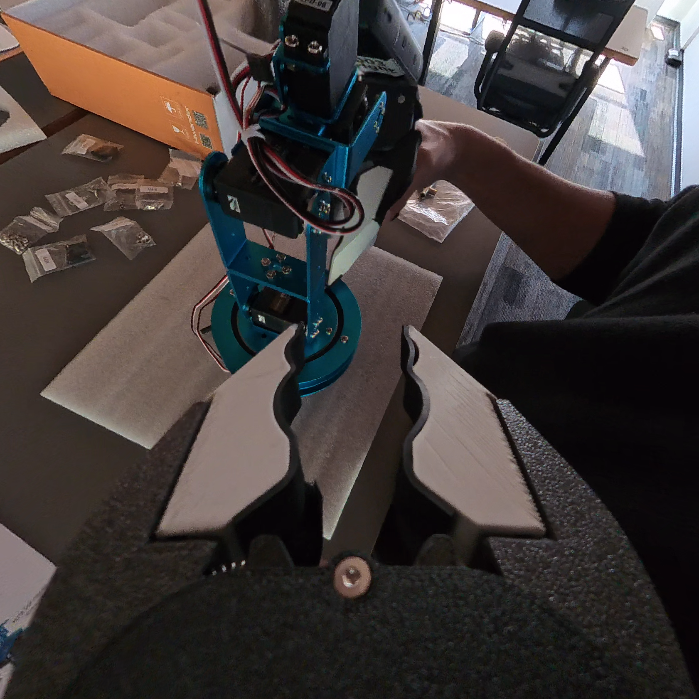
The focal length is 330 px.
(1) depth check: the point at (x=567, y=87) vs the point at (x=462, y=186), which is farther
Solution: The point at (x=567, y=87)
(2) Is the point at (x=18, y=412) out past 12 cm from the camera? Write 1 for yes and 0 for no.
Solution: 1
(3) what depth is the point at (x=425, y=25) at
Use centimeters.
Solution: ~330.6 cm
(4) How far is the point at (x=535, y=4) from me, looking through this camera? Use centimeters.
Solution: ~159.9 cm
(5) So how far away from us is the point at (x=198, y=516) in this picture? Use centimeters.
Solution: ~6.3 cm
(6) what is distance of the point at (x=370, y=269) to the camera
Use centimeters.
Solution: ~40.3 cm
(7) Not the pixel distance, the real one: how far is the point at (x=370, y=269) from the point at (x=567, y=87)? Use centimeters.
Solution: ~224.0 cm
